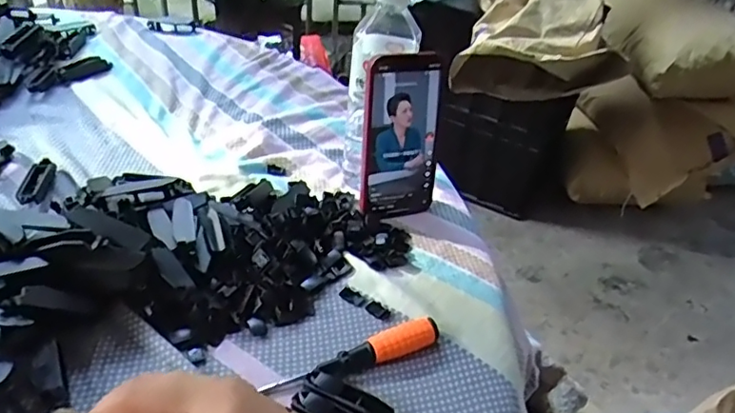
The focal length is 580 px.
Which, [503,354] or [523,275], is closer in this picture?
[503,354]

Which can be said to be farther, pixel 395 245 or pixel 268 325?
pixel 395 245

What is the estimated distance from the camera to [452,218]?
596 millimetres

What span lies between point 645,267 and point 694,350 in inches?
14.41

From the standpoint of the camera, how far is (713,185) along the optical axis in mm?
2284

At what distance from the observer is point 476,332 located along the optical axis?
18.36 inches

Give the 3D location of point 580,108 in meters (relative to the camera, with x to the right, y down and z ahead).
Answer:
(0.827, -0.379, 2.261)

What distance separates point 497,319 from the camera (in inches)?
19.03

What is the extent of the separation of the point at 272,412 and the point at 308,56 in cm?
252.5

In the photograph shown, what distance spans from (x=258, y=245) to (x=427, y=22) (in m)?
1.695

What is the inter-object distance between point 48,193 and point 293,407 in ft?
1.153

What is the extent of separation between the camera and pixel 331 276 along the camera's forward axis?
1.678ft

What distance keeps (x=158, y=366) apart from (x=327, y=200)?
0.232m

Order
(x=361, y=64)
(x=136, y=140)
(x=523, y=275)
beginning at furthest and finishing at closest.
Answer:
(x=523, y=275) → (x=136, y=140) → (x=361, y=64)

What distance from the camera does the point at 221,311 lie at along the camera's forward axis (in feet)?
1.493

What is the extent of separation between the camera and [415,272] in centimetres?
52.4

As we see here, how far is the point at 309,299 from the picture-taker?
1.599 ft

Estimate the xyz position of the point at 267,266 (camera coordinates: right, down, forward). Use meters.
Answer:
(-0.084, 0.050, 0.486)

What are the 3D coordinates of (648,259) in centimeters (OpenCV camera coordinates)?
(94.1, 17.7, 194.5)

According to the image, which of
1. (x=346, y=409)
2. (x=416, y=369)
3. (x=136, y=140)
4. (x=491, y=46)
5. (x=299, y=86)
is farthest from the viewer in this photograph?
(x=491, y=46)

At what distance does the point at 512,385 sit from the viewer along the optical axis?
0.435 m

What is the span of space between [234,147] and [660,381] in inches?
52.44

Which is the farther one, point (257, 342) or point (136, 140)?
point (136, 140)
